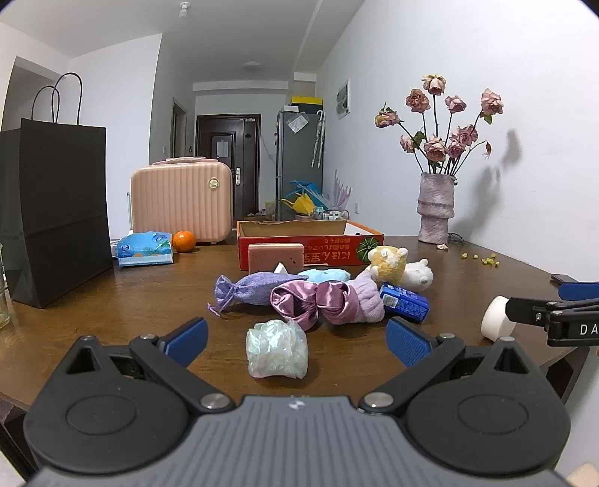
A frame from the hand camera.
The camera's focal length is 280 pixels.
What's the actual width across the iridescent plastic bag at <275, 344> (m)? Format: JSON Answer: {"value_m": 0.057}
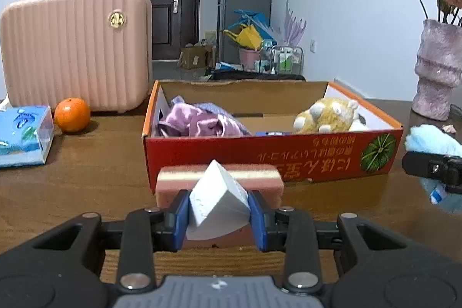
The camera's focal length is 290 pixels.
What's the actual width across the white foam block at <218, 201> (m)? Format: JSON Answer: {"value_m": 0.028}
